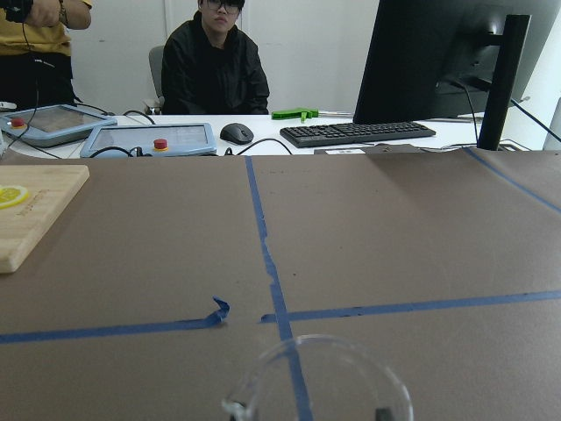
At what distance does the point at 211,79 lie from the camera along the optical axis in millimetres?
1836

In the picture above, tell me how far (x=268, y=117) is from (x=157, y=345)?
111.2 cm

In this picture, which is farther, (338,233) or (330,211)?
(330,211)

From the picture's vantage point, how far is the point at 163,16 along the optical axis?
2255 millimetres

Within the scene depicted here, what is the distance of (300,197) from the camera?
54.6 cm

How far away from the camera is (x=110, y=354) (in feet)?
0.96

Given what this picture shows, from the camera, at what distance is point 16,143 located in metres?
1.00

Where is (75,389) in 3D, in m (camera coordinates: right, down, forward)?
(-0.135, 0.119, 0.265)

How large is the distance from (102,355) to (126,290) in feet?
0.24

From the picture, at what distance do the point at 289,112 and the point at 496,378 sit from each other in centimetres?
113.0

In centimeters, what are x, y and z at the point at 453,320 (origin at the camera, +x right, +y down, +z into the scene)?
(14.4, 9.4, 34.0)

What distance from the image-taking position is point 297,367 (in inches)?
11.32

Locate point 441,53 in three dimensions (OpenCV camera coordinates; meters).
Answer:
(0.299, -0.292, 0.759)

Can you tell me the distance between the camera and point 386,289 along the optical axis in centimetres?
37.3

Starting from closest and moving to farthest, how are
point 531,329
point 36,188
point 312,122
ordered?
point 531,329 < point 36,188 < point 312,122

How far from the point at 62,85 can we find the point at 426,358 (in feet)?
5.26

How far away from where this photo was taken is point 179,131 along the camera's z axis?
1.05 meters

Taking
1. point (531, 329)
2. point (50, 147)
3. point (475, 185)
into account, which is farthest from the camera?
point (50, 147)

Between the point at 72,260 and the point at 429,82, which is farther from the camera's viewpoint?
the point at 429,82

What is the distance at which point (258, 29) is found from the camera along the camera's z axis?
2386mm

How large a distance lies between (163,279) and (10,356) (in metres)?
0.13

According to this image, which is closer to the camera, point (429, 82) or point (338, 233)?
point (338, 233)

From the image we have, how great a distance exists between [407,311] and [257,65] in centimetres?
178.1
